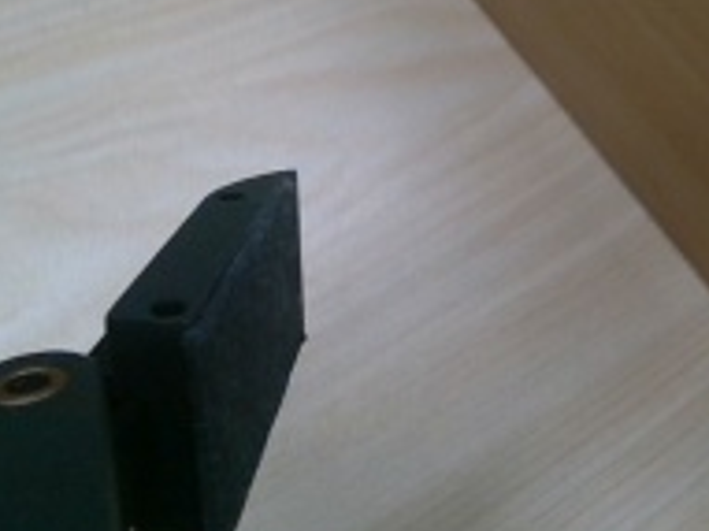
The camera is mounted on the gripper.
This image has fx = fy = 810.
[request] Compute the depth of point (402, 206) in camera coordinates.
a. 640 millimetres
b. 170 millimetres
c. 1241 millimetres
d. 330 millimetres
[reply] b.
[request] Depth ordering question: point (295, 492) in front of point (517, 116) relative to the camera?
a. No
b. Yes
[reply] b.
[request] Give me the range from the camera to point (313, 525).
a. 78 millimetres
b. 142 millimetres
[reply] b.
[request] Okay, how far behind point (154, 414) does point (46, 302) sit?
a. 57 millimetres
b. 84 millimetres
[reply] b.
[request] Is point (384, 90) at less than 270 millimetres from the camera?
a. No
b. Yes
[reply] b.
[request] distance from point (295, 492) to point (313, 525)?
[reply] 6 millimetres.
